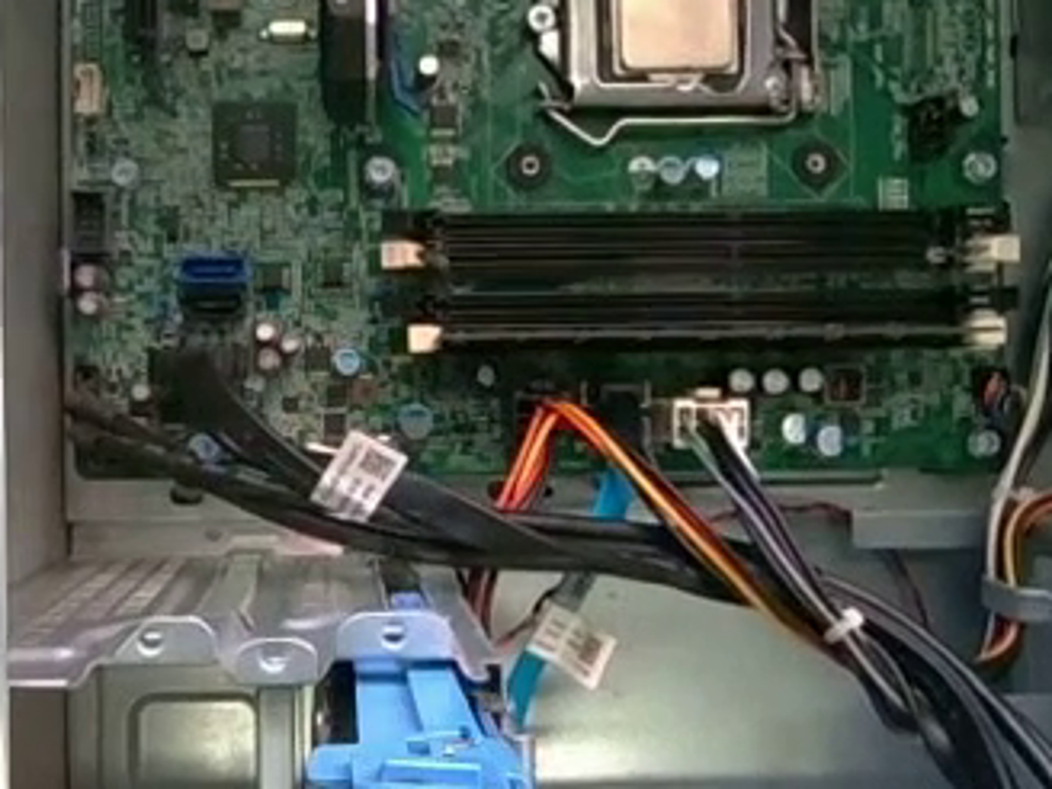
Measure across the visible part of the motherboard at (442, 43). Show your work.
True size: about 24.6 cm
Endpoints: (72, 43), (1002, 43)
Size in the image = 1002 - 72 = 930 px
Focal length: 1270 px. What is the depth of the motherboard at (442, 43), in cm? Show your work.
Distance = focal length * true size / size in the image = 1270 * 24.6 / 930 = 33.6 cm
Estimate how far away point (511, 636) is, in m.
0.298
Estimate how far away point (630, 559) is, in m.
0.282
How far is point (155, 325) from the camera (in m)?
0.329
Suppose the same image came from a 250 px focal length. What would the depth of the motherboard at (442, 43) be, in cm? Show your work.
Distance = focal length * true size / size in the image = 250 * 24.6 / 930 = 6.6 cm
